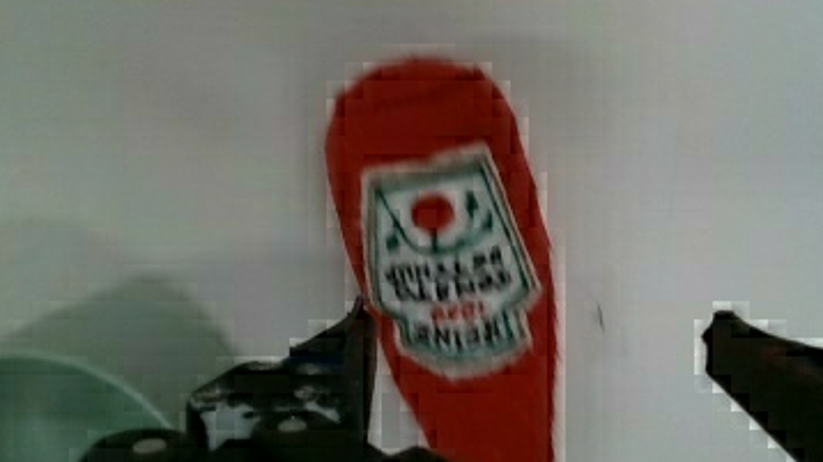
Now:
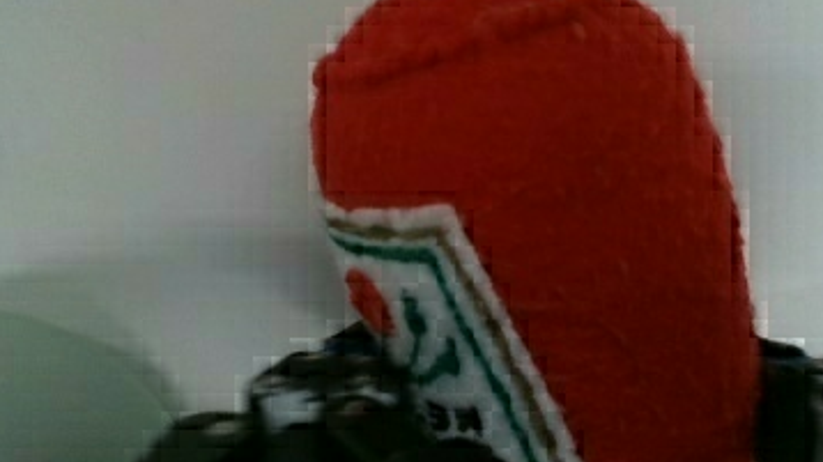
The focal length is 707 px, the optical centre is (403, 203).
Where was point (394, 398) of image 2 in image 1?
on the gripper
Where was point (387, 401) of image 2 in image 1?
on the gripper
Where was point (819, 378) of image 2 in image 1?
on the gripper
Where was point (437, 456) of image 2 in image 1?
on the gripper
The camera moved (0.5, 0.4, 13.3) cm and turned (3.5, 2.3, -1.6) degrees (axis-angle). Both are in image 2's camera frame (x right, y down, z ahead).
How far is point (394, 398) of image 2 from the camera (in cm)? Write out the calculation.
Match in image 1: it moves with the camera, so can't triangulate
Depth ≈ 11.3 cm
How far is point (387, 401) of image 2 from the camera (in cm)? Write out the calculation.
Match in image 1: it moves with the camera, so can't triangulate
Depth ≈ 11.0 cm
